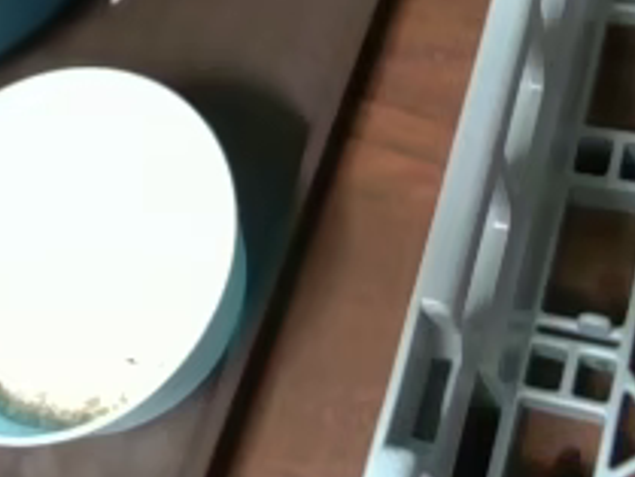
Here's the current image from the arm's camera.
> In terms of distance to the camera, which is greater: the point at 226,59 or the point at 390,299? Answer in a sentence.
The farther one is the point at 226,59.
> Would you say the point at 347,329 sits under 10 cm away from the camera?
no
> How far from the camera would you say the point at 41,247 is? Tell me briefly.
34 cm or so.
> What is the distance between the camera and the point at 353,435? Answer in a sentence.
I'd estimate 30 cm.
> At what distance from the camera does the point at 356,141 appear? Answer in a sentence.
The point at 356,141 sits about 34 cm away.
